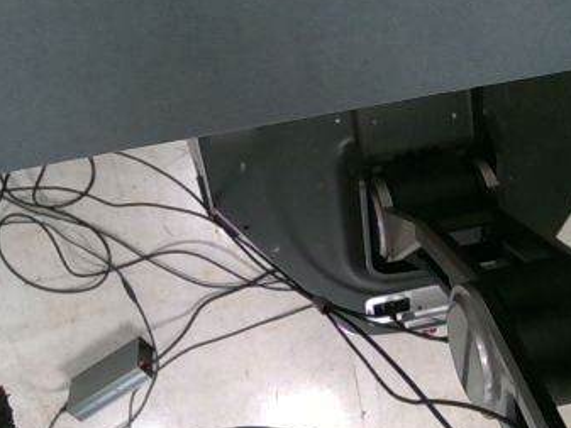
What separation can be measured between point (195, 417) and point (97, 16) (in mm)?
1443

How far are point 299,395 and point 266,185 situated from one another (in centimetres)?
76.0

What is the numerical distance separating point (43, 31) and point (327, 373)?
1389 mm

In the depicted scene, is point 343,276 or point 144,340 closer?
point 343,276

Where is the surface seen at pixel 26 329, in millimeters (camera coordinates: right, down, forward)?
(-548, 244, 1373)

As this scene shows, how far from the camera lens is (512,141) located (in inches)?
38.83

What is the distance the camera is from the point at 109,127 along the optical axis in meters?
0.26

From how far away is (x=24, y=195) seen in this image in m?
1.22

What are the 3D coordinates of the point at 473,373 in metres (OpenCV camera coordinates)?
(0.168, 0.143, 0.584)

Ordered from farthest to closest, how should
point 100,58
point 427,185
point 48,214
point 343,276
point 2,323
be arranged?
1. point 2,323
2. point 48,214
3. point 343,276
4. point 427,185
5. point 100,58

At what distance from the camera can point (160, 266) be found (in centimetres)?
133.9

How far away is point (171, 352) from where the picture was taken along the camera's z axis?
57.02 inches

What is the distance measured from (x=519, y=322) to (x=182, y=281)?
0.92 m

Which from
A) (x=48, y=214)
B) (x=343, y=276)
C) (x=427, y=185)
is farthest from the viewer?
(x=48, y=214)

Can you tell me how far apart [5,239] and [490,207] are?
888 millimetres

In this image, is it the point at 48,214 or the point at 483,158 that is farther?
the point at 48,214

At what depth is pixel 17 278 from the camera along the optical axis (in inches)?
51.40

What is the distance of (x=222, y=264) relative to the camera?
1.36 m

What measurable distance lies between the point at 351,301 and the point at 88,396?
65.7 centimetres

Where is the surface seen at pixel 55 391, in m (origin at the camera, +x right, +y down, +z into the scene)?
(-0.525, 0.405, 1.469)

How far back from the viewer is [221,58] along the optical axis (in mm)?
254

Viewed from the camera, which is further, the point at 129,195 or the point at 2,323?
the point at 2,323

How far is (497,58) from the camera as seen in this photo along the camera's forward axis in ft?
0.89
